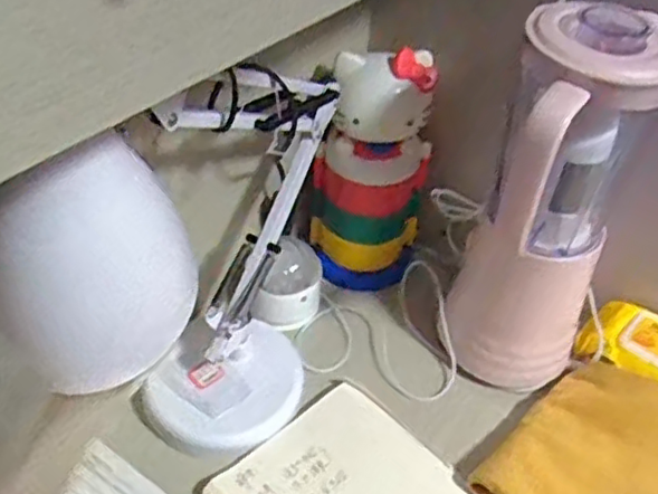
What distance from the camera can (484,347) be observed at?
27.04 inches

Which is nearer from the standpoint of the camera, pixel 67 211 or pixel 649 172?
pixel 67 211

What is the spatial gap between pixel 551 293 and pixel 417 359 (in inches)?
6.27

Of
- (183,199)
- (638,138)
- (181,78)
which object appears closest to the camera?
(181,78)

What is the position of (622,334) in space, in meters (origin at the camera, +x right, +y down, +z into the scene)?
(0.292, 0.087, 0.703)

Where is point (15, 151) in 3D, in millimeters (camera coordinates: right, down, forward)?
(-99, -30, 232)

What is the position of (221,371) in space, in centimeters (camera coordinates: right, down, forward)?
(-9.8, 11.5, 66.6)

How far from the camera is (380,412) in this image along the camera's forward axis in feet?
2.167

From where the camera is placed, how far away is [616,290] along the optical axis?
2.656 feet

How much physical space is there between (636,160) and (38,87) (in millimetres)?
618

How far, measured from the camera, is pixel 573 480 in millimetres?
612

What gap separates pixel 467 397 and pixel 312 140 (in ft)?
0.976

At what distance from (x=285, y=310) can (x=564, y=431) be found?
289 mm

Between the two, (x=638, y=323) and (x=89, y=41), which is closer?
(x=89, y=41)

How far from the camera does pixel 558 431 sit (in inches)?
25.44

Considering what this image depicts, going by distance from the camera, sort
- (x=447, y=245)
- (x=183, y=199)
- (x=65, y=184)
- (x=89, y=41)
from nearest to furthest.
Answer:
1. (x=89, y=41)
2. (x=65, y=184)
3. (x=183, y=199)
4. (x=447, y=245)

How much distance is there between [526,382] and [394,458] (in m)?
0.159

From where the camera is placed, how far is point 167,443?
0.627 meters

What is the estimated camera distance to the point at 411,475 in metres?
0.618

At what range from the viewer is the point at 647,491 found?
0.614m

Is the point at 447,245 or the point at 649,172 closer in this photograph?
the point at 649,172

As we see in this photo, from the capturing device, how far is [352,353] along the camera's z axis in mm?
733

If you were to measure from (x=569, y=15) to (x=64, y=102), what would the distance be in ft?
1.369
